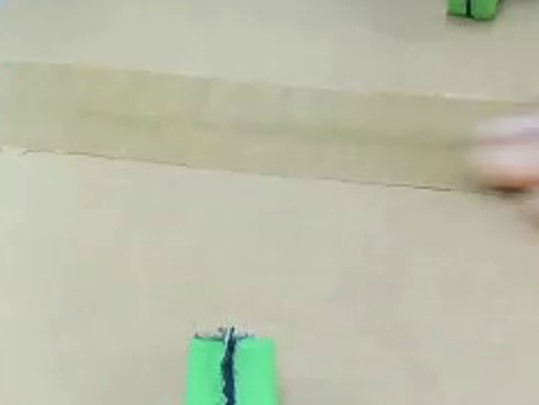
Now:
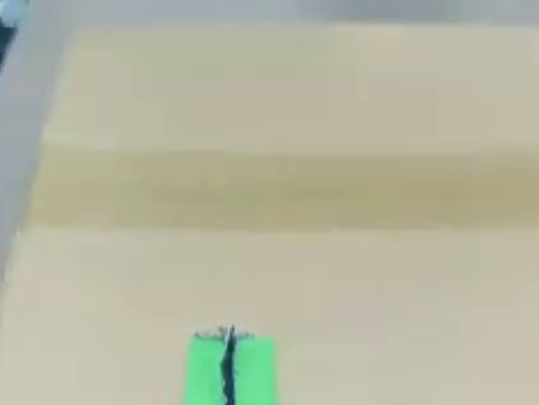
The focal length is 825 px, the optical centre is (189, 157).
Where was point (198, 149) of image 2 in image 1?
[135, 59]
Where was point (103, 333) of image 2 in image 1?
out of view
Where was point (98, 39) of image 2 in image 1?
out of view
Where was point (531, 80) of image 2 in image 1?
out of view
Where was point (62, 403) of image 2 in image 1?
out of view
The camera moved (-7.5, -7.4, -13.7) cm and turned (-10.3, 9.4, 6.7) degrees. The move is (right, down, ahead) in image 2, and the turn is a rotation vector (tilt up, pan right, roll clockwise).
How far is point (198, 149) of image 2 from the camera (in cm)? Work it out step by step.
In image 1: (135, 59)
Lens distortion: small
With the camera's turn undone = (135, 59) rotated by (10.3, -9.4, -6.7) degrees = (-30, -85)
Parallax in y = -85 - 149 = -234 px
Pixels from centre = -85 - 157 = -242 px
Depth = (focal length × move down - pixels from centre × move ahead) / parallax = (825 × (-7.4) - (-242) × (-13.7)) / (-234) = (-6105 - 3315.4) / (-234) = -9420.4 / (-234) = 40.3 cm
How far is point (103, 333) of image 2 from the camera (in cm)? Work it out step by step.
In image 1: out of view, so can't triangulate
Estimated depth ≈ 34.2 cm
